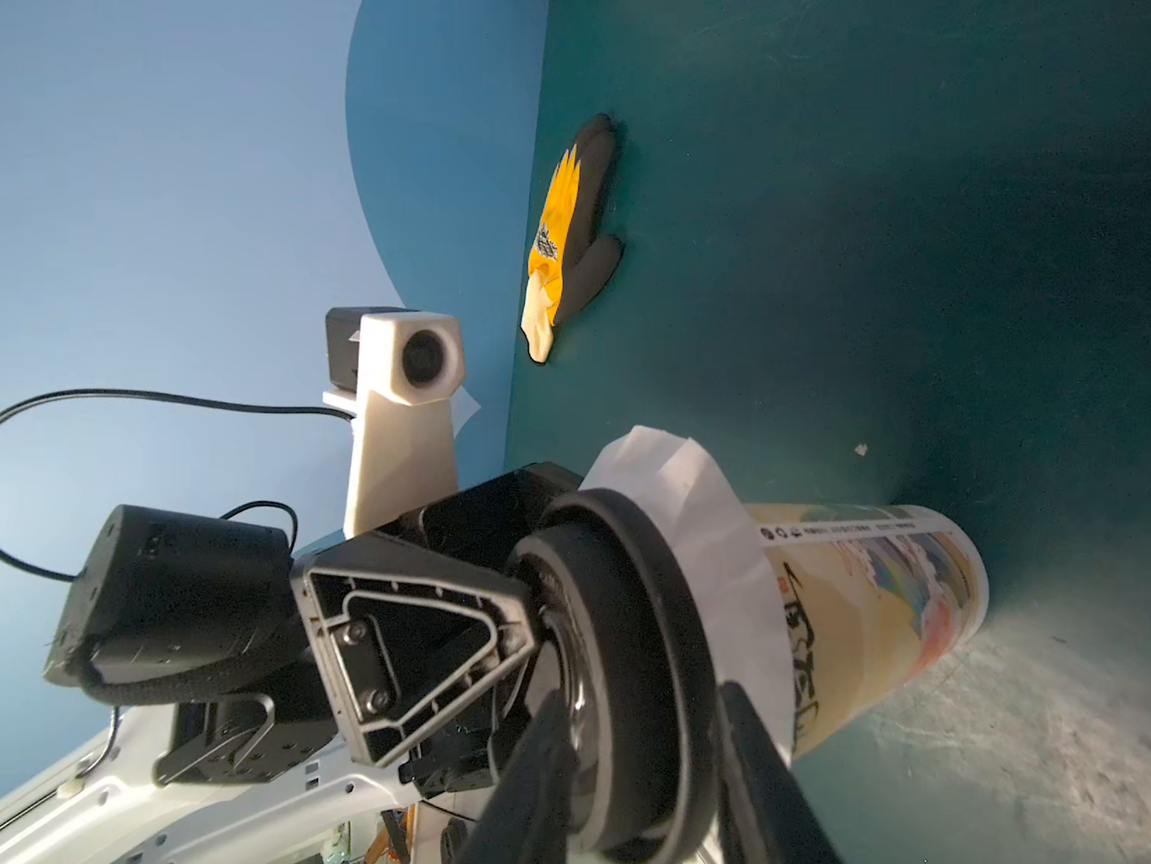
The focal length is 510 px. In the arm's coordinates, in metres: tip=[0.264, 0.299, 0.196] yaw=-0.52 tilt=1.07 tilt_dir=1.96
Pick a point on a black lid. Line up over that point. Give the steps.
Black lid: at (611, 633)
Spot straight below the gripper: (790, 699)
Gap right in the image ~ -0.020 m
Gap up in the image ~ 0.014 m
Image right, in the arm's axes = (cos(yaw), sin(yaw)) = (cos(-0.52), sin(-0.52)) = (0.868, -0.497)
Image up, in the arm's axes = (-sin(yaw), cos(yaw)) = (0.497, 0.868)
Move = gap right * image right + gap up * image up = -0.020 * (0.868, -0.497) + 0.014 * (0.497, 0.868) = (-0.010, 0.022) m
New position = tip + move = (0.264, 0.299) + (-0.010, 0.022) = (0.254, 0.321) m
Distance to move = sqrt((-0.010)**2 + 0.022**2) = 0.024 m
Lined up before the move (within 0.02 m)? 0.024 >= 0.02, so no
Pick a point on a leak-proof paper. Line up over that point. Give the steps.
Leak-proof paper: at (728, 553)
Spot straight below the gripper: (790, 699)
Gap right in the image ~ -0.009 m
Gap up in the image ~ 0.030 m
Image right, in the arm's axes = (cos(yaw), sin(yaw)) = (cos(-0.52), sin(-0.52)) = (0.868, -0.497)
Image up, in the arm's axes = (-sin(yaw), cos(yaw)) = (0.497, 0.868)
Move = gap right * image right + gap up * image up = -0.009 * (0.868, -0.497) + 0.030 * (0.497, 0.868) = (0.007, 0.031) m
New position = tip + move = (0.264, 0.299) + (0.007, 0.031) = (0.271, 0.330) m
Distance to move = sqrt(0.007**2 + 0.031**2) = 0.032 m
Lined up before the move (within 0.02 m)? 0.032 >= 0.02, so no
